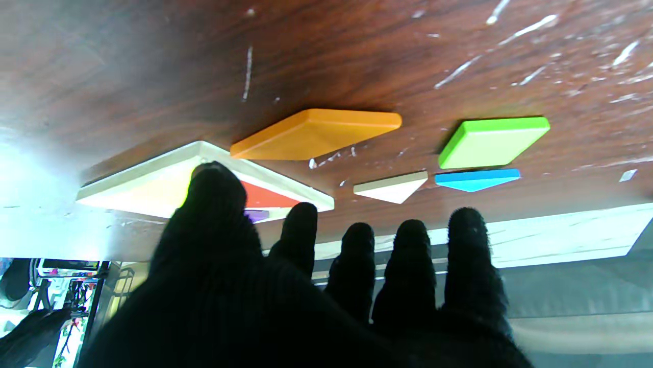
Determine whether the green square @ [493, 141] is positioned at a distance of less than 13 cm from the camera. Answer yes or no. no
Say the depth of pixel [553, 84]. 13.1 cm
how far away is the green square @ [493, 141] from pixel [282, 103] 12.4 cm
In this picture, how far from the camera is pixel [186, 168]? 17.1 cm
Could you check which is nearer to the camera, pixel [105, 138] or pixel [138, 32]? pixel [138, 32]
